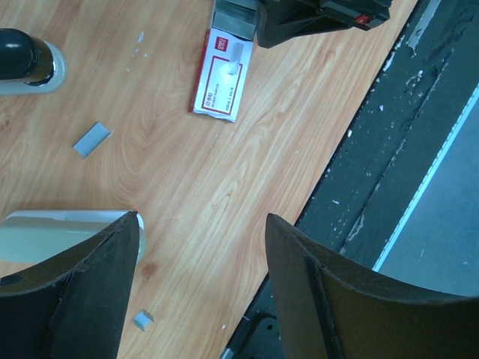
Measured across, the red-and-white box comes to 38 millimeters.
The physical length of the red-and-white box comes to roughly 66 millimeters.
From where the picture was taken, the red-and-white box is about 260 millimeters away.
